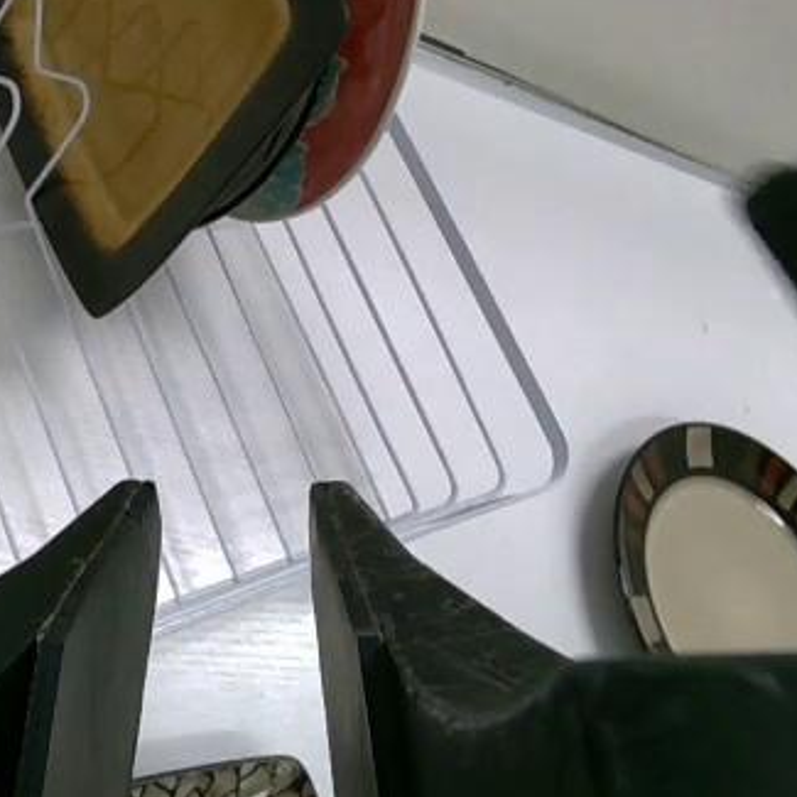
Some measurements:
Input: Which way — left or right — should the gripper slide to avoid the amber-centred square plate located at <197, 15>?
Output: right
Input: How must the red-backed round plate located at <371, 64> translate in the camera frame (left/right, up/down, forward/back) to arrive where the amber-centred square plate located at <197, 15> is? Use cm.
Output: left by 6.7; up by 1.8; back by 0.2
